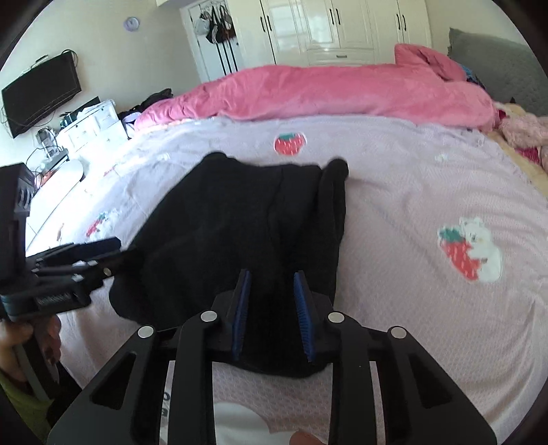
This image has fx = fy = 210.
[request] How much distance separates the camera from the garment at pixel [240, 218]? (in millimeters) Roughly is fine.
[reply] 163 millimeters.
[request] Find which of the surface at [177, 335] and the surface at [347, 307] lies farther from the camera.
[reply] The surface at [347, 307].
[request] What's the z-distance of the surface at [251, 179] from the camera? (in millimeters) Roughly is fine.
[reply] 219 millimeters.
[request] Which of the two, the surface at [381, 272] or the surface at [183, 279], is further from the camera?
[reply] The surface at [381, 272].
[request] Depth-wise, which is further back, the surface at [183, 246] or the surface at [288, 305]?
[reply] The surface at [183, 246].
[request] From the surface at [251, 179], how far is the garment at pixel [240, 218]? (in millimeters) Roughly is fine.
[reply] 71 millimeters.
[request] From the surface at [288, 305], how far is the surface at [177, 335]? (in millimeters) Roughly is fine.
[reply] 67 millimeters.
